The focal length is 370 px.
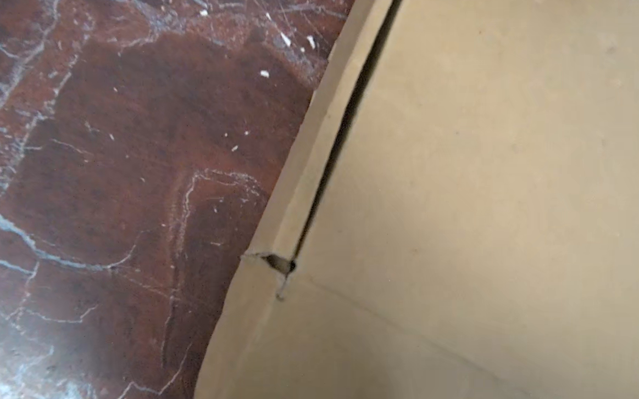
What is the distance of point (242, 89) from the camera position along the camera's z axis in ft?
0.48

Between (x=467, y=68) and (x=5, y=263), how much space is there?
6.12 inches

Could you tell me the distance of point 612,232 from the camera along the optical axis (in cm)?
13.9

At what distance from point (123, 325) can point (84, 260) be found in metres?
0.02

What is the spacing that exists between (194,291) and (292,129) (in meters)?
0.07

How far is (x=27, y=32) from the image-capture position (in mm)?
120

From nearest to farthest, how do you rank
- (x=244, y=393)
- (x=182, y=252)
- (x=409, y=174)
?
1. (x=244, y=393)
2. (x=409, y=174)
3. (x=182, y=252)

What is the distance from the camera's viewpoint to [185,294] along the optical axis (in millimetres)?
127

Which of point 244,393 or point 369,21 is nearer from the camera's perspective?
point 244,393

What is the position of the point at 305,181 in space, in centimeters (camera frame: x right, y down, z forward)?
(-0.4, -0.4, 9.5)

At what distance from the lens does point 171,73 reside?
0.448ft

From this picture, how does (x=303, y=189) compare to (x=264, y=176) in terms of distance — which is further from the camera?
(x=264, y=176)

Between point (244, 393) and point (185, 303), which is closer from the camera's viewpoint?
point (244, 393)

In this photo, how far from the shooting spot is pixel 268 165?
5.77 inches

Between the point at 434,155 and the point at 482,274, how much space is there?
0.04 m

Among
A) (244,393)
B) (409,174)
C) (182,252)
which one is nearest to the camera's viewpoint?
(244,393)

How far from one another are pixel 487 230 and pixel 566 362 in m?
0.05

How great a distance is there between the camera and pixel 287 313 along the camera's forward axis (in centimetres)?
9.0

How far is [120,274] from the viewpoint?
120 mm

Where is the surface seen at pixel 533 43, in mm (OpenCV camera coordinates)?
(70, -48, 136)

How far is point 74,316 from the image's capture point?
0.369 ft

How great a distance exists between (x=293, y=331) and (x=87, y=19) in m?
0.12

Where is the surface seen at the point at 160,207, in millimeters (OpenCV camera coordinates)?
(-57, 3, 128)
